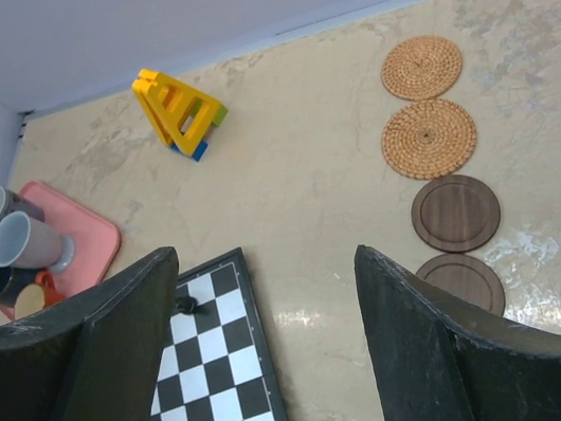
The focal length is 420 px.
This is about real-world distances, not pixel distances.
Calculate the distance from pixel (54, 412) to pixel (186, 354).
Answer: 478 mm
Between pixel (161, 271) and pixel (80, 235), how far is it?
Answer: 631 mm
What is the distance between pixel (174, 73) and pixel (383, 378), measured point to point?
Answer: 725 mm
